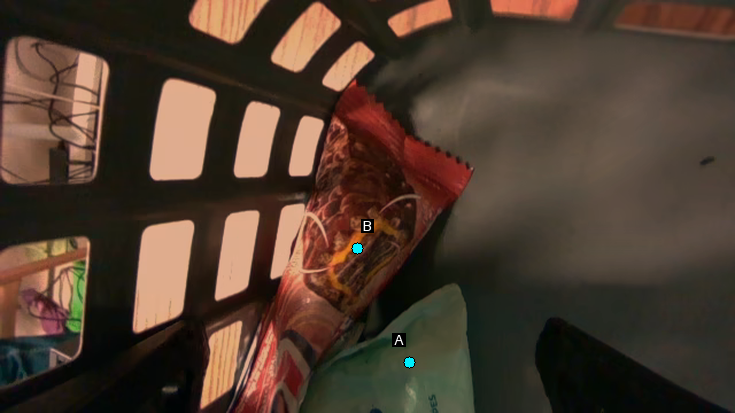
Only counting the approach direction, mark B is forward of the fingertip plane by 37 millimeters.
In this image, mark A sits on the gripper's right.
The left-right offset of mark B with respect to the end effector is 3 millimeters left.
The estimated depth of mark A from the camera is 121 millimeters.
